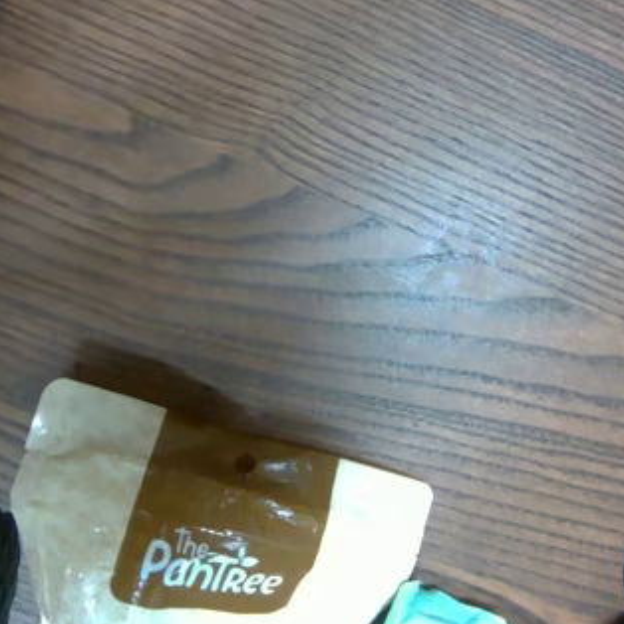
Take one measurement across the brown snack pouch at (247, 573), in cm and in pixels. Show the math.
Actual size ≈ 14.3 cm
Endpoints: (12, 505), (379, 611)
Size in the image = √((379 − 12)² + (611 − 505)²) = 382 px
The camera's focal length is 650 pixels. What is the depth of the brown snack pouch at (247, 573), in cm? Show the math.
Depth = focal length × actual size ÷ size in the image = 650 × 14.3 ÷ 382 = 24.3 cm
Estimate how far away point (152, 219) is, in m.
0.247
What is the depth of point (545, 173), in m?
0.254
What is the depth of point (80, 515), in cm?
22.2
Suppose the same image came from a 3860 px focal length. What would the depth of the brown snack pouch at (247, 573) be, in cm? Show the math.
Depth = focal length × actual size ÷ size in the image = 3860 × 14.3 ÷ 382 = 144.5 cm
